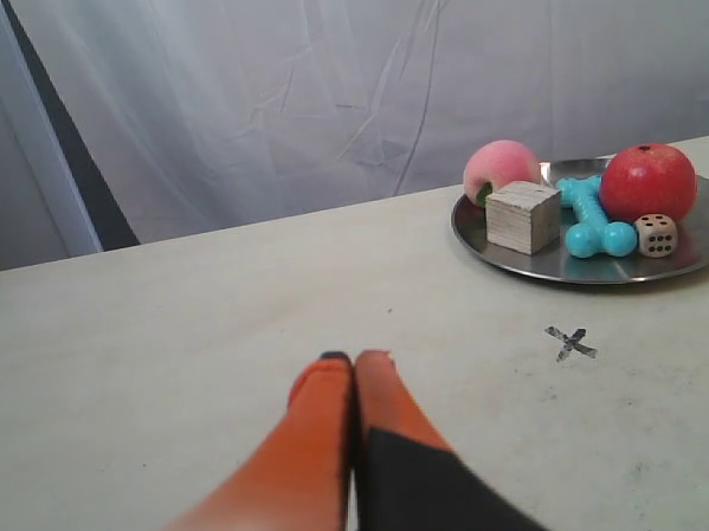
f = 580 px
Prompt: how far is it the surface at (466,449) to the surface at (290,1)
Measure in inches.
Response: About 22.8 inches.

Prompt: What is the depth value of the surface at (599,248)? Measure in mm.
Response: About 520 millimetres.

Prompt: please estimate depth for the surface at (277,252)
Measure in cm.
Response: About 63.0 centimetres.

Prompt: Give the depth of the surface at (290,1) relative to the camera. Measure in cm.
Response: About 71.3 centimetres.

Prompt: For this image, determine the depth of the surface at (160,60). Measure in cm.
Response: About 74.4 centimetres.

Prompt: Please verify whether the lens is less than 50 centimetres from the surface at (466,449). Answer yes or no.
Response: Yes.

